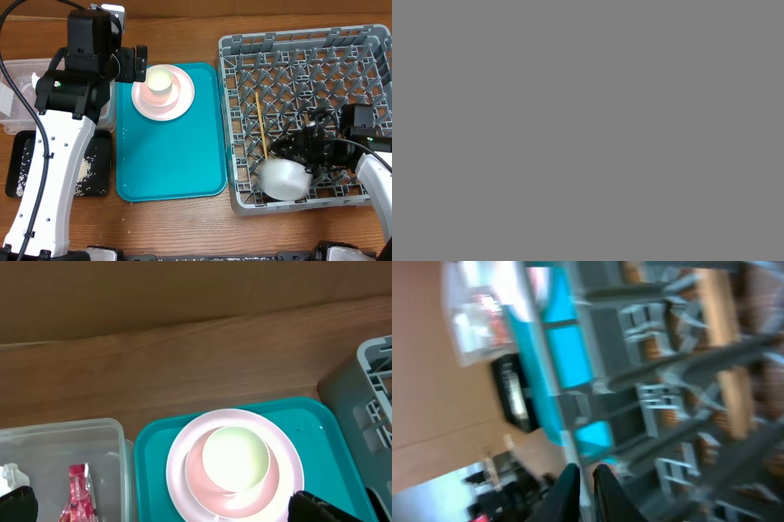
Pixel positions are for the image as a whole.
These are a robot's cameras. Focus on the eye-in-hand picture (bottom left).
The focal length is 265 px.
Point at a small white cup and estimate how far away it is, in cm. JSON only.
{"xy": [235, 456], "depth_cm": 30.1}
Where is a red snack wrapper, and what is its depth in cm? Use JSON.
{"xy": [78, 509], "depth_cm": 36.6}
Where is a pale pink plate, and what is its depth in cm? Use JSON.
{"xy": [276, 498], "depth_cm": 34.9}
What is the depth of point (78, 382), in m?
0.485
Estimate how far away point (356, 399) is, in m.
0.339
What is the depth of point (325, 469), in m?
0.371
